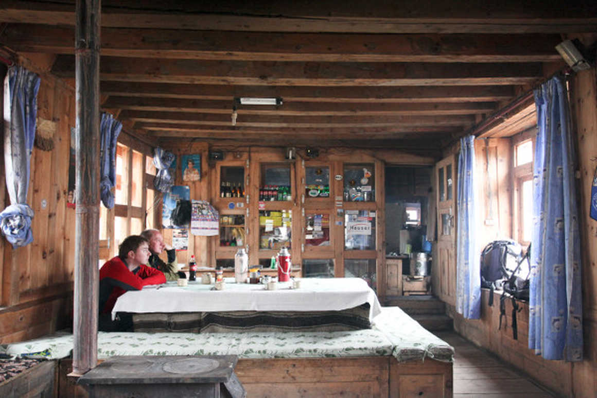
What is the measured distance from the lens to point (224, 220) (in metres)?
7.59

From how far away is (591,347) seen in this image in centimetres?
381

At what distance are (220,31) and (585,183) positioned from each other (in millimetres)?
3327

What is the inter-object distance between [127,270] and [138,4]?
2.22m

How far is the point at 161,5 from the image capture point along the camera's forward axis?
330cm

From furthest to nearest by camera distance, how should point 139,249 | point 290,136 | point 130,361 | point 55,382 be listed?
point 290,136 > point 139,249 > point 55,382 > point 130,361

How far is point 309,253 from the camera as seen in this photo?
7605 millimetres

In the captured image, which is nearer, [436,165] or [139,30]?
[139,30]

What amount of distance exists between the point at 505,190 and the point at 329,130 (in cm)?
261

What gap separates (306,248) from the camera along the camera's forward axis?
7.61 m

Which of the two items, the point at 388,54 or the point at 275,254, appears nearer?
the point at 388,54

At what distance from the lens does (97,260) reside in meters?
2.76

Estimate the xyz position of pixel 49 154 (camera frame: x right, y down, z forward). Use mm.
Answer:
(-2274, -409, 4250)

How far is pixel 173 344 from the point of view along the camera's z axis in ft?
12.3

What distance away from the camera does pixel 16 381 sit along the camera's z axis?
3.16m

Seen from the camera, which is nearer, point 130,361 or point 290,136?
point 130,361

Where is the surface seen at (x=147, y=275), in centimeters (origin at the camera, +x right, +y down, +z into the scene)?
(-150, 76, 464)

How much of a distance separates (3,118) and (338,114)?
350cm

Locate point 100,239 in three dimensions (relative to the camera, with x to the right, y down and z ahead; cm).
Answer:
(-231, 47, 542)

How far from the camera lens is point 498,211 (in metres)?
6.47

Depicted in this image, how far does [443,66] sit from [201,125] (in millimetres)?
3504

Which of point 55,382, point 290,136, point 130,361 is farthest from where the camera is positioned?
point 290,136

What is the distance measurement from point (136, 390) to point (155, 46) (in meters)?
2.68
